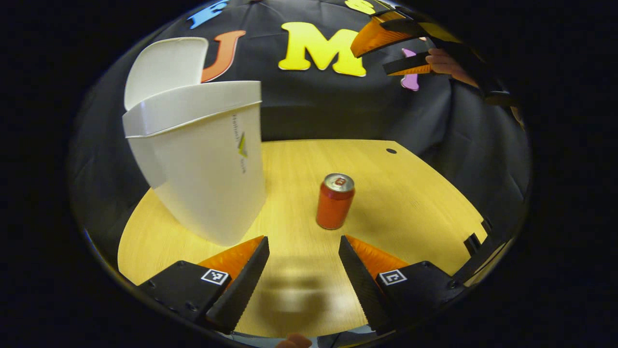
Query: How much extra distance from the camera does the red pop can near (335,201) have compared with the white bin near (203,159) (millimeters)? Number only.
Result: 98
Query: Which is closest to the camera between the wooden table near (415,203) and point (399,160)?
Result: wooden table near (415,203)
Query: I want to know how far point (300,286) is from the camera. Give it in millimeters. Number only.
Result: 186
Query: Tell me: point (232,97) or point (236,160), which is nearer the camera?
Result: point (232,97)
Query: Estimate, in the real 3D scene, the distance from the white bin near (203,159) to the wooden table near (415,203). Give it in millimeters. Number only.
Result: 484
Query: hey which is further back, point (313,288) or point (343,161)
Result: point (343,161)
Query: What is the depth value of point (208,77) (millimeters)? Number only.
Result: 357
